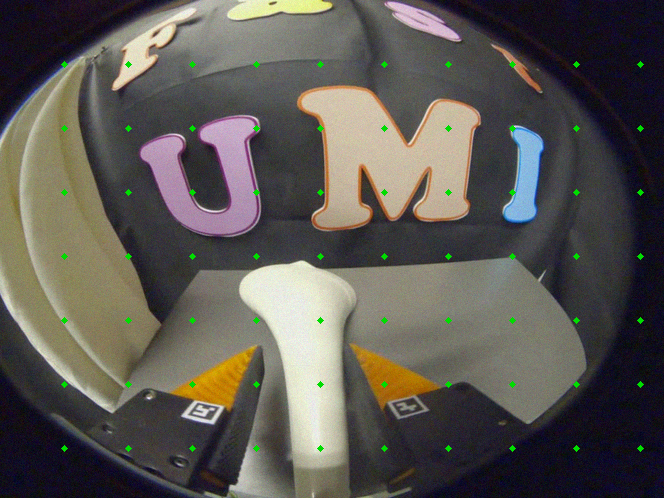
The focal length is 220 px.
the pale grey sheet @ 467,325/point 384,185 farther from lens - Point 384,185.
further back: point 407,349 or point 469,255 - Point 469,255.
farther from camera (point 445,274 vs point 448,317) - Point 445,274.
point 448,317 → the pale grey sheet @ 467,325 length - 0.031m.
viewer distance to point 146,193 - 0.368m.
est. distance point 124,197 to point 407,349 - 0.682m.
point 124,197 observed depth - 0.363m.
